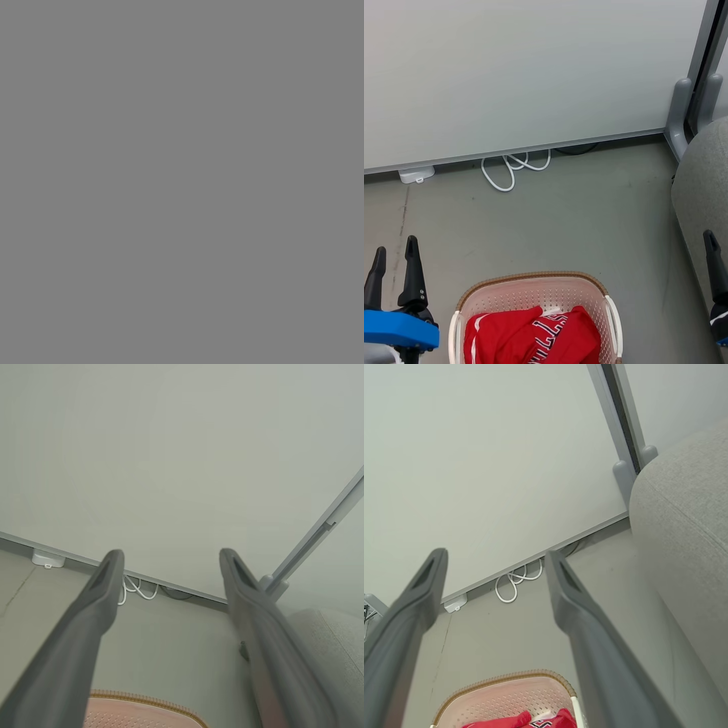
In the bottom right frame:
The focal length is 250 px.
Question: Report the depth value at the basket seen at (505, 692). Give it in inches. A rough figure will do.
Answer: 19 inches.

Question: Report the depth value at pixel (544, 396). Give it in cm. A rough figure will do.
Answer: 59 centimeters.

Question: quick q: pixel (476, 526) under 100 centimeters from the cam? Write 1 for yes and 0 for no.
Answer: 1

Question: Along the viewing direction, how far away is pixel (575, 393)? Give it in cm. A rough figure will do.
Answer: 61 centimeters.

